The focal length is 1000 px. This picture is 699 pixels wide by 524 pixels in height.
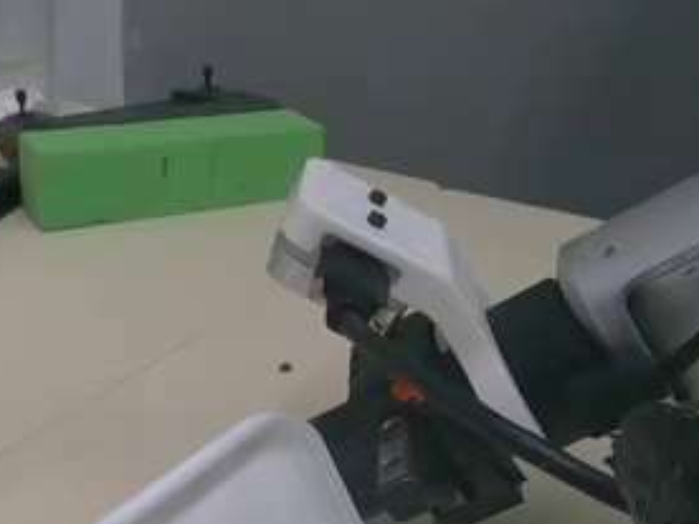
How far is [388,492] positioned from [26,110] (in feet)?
1.867

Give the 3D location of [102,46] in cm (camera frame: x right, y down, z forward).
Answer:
(-23.9, -20.7, 97.3)

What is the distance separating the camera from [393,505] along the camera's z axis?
290 mm

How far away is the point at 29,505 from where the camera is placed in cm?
34.2

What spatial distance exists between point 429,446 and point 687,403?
2.75 inches

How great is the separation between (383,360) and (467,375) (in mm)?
25

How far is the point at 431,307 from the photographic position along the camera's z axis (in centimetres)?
26.7

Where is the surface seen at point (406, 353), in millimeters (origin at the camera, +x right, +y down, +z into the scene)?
(14, 24, 267)

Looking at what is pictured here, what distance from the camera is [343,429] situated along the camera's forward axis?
299 millimetres

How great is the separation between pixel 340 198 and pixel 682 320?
93mm

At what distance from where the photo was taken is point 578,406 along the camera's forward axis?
28.1 centimetres

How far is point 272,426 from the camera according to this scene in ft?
0.785

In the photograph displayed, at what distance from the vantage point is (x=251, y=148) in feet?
2.172

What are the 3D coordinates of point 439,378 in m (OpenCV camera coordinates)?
(0.023, 0.031, 0.266)

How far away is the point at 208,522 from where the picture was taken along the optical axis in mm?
219

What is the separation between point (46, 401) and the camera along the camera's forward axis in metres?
0.411
